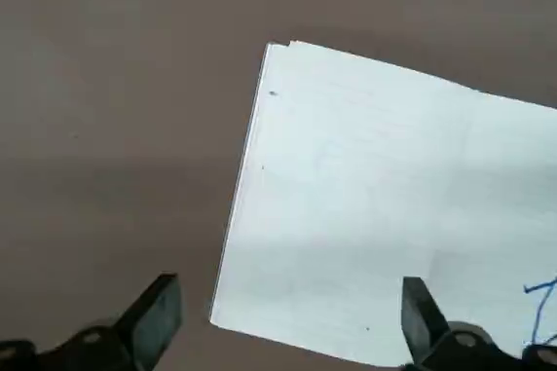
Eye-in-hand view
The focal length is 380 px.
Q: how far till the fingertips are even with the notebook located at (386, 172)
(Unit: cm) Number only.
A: 12.0
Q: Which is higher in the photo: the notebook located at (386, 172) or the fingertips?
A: the notebook located at (386, 172)
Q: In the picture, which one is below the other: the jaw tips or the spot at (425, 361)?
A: the spot at (425, 361)
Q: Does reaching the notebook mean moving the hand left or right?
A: right
